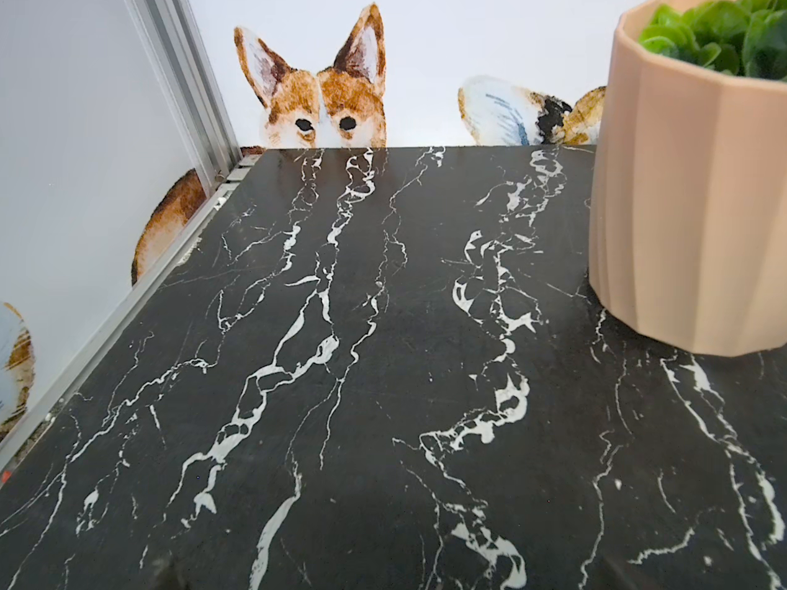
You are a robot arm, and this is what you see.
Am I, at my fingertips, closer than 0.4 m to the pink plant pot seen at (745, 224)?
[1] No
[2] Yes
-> [2] Yes
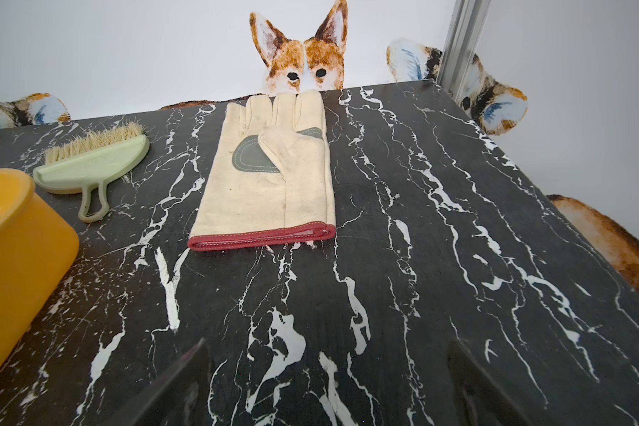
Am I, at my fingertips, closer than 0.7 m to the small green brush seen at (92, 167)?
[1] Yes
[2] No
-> [1] Yes
